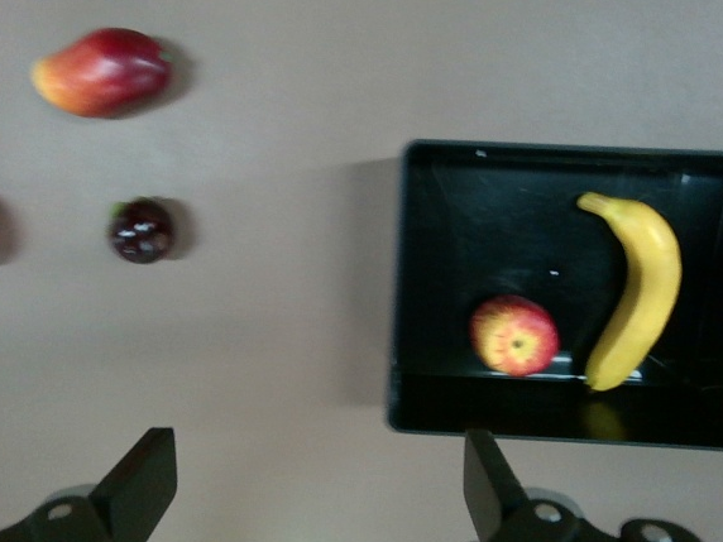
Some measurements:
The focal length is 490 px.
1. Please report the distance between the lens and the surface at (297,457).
~54.2 cm.
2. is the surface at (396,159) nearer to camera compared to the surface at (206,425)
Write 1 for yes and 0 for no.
1
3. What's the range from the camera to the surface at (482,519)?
~13.0 cm.
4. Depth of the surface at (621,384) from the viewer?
~50.0 cm.
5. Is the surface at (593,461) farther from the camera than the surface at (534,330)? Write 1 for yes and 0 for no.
1
